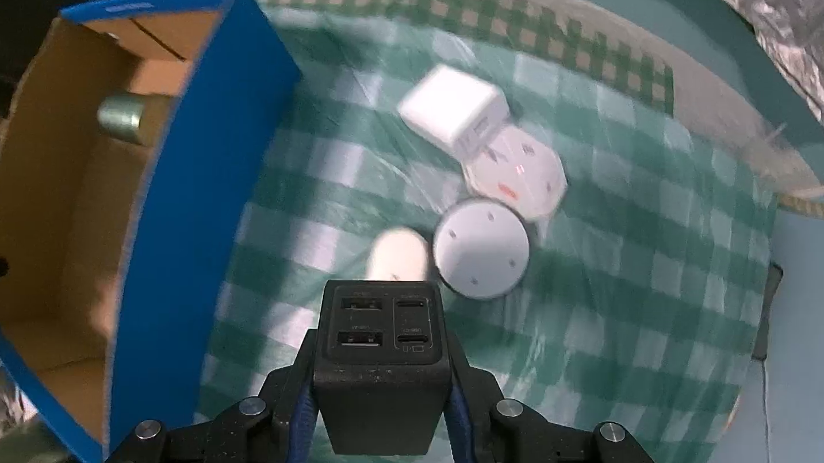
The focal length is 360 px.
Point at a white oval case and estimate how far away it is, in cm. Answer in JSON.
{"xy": [399, 254], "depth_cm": 20.9}
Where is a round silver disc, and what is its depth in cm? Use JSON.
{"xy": [481, 248], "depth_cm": 20.1}
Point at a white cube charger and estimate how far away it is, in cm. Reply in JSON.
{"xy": [453, 113], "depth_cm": 19.1}
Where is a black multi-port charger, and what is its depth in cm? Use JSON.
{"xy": [382, 357], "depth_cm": 8.7}
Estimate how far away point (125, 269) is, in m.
0.14
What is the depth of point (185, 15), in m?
0.17
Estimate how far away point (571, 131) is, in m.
0.22
